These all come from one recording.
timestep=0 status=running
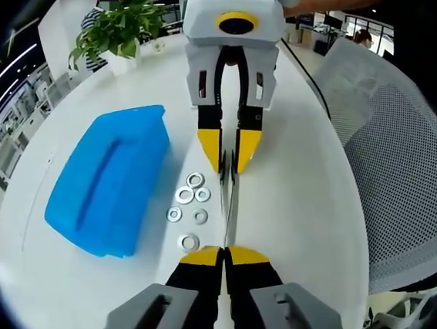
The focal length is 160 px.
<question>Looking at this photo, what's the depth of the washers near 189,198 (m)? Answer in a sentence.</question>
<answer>Looking through the camera, the washers near 189,198 are about 0.159 m away.</answer>
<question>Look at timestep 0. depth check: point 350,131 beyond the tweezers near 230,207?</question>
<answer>Yep.</answer>
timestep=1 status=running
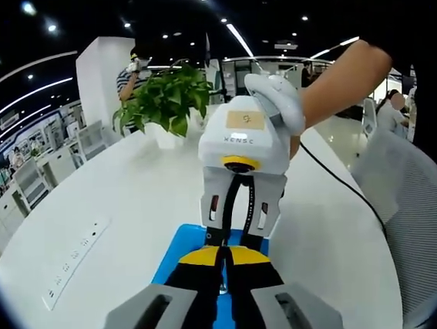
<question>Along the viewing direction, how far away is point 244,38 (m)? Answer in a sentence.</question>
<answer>The picture puts point 244,38 at a depth of 3.792 m.</answer>
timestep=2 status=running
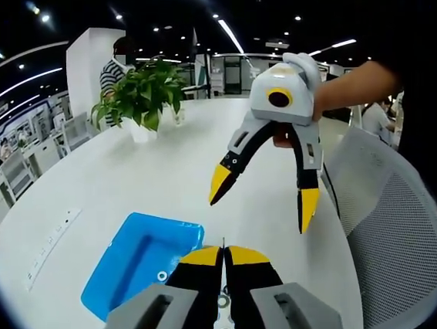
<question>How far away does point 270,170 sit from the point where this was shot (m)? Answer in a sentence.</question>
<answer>The distance between the lens and point 270,170 is 0.400 m.</answer>
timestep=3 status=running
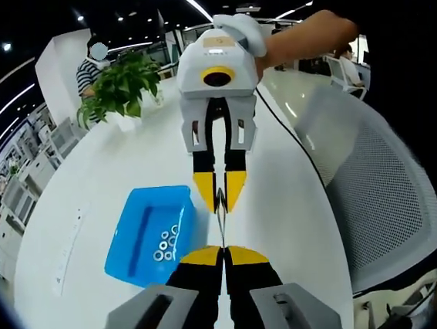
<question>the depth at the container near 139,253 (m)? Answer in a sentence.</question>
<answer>The container near 139,253 has a depth from the camera of 0.228 m.</answer>
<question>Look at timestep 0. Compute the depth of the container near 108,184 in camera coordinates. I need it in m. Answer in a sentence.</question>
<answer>Relative to the camera, the container near 108,184 sits at a depth of 0.176 m.</answer>
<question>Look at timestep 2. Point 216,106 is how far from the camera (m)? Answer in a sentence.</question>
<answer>From the lens, point 216,106 is about 1.243 m away.</answer>
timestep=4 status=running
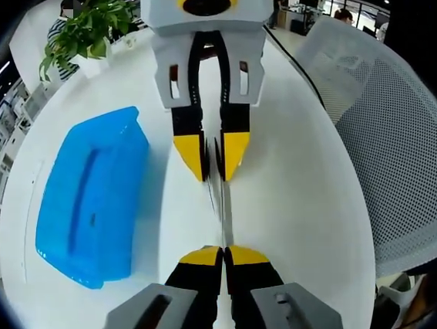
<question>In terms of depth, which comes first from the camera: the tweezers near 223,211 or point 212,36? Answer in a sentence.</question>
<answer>Of the tweezers near 223,211 and point 212,36, the lower depth value goes to point 212,36.</answer>
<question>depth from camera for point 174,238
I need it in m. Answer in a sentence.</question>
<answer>From where the picture was taken, point 174,238 is about 0.126 m away.</answer>
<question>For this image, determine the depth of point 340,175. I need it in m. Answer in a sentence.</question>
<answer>Judging by eye, point 340,175 is 0.143 m from the camera.</answer>
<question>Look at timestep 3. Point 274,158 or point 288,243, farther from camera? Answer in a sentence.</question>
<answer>Checking point 274,158 against point 288,243, the farther from the camera turns out to be point 274,158.</answer>
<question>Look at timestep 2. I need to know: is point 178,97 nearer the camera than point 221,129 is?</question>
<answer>Yep.</answer>
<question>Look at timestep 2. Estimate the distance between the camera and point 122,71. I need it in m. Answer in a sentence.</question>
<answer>The range from the camera to point 122,71 is 1.032 m.</answer>
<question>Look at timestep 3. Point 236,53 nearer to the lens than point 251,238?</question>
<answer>Yep.</answer>
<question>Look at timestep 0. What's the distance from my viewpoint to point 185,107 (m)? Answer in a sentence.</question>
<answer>The distance between the camera and point 185,107 comes out to 0.261 m.</answer>
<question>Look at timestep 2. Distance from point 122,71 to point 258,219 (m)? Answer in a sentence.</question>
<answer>A straight line from point 258,219 to point 122,71 would be 1.452 m long.</answer>
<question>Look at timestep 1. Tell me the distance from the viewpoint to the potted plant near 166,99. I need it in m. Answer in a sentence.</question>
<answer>The distance between the camera and the potted plant near 166,99 comes out to 0.487 m.</answer>
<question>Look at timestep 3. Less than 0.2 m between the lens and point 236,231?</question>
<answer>Nope.</answer>
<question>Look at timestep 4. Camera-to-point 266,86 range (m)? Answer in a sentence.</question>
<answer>The scene depth at point 266,86 is 0.233 m.</answer>
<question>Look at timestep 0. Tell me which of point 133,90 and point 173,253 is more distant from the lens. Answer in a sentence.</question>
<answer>As for point 133,90 and point 173,253, the farther away is point 133,90.</answer>
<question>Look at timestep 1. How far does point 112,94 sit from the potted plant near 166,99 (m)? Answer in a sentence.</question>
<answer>Taking depth into account, the potted plant near 166,99 and point 112,94 are 2.678 m apart.</answer>
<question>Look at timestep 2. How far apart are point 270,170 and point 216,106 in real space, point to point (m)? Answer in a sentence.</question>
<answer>The Euclidean distance from point 270,170 to point 216,106 measures 0.982 m.</answer>
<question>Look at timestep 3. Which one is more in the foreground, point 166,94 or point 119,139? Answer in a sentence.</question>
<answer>Looking at point 166,94 and point 119,139, the camera sits closer to point 119,139.</answer>
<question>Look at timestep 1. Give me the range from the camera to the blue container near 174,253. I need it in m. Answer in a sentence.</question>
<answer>Along the camera's viewing axis, the blue container near 174,253 is 0.184 m out.</answer>
